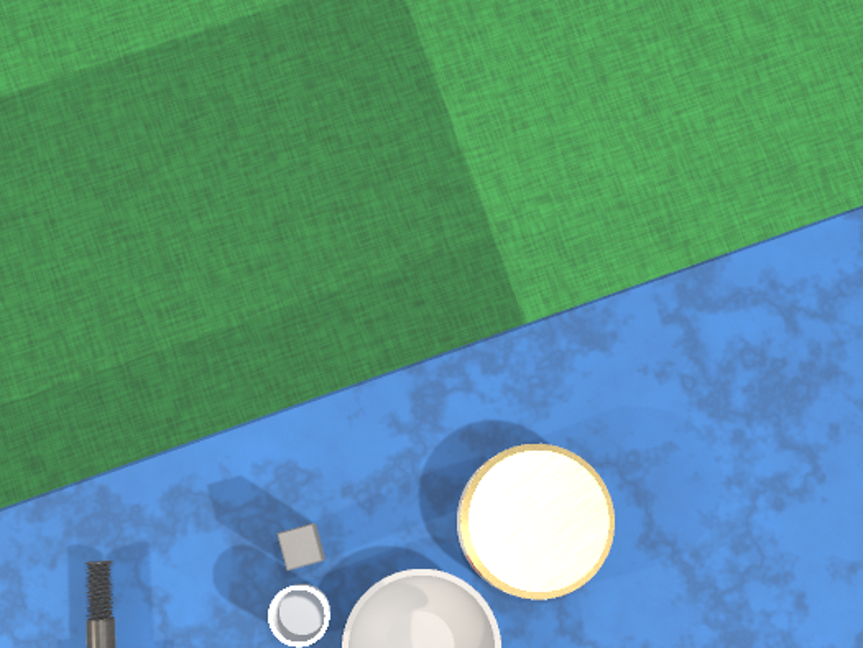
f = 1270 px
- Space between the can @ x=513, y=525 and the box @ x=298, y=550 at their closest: 7.6 cm
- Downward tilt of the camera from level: 80 degrees
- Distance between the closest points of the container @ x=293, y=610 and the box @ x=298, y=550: 0.8 cm
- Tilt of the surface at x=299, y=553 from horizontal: 0 degrees
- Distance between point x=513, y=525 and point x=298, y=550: 11.9 cm
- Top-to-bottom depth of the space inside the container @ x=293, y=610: 4.3 cm
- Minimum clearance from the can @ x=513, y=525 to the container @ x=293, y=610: 8.0 cm
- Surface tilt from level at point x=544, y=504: 0 degrees
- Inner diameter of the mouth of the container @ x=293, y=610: 2.8 cm
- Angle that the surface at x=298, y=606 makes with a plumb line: 90 degrees
